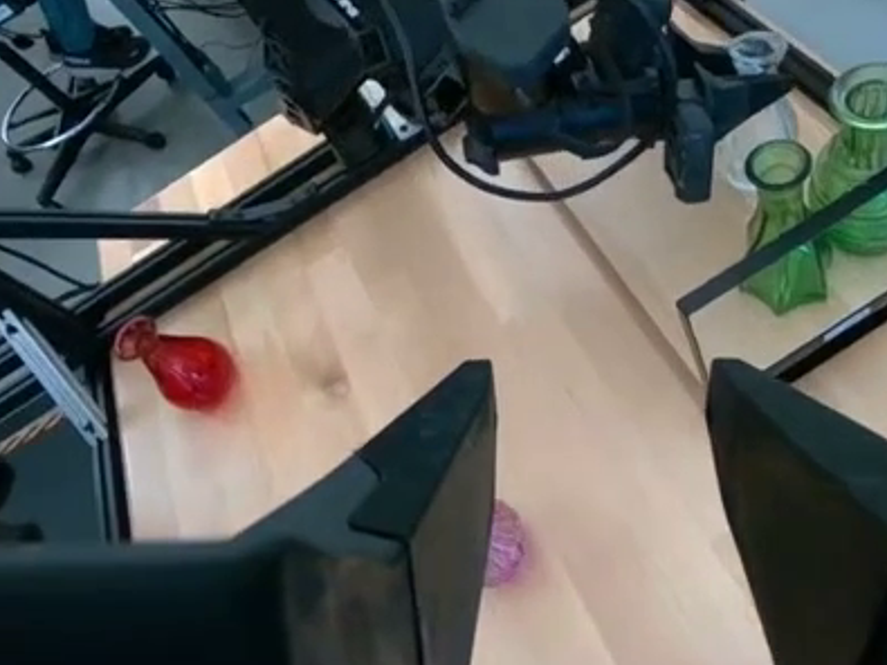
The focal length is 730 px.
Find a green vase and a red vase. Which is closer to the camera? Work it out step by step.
Green vase: pixel (879, 93), depth ≈ 41.5 cm
Red vase: pixel (185, 360), depth ≈ 65.1 cm
Depths: 41.5 < 65.1
Answer: green vase
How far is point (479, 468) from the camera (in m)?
0.09
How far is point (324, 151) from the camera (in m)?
0.79
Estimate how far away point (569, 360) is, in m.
0.59
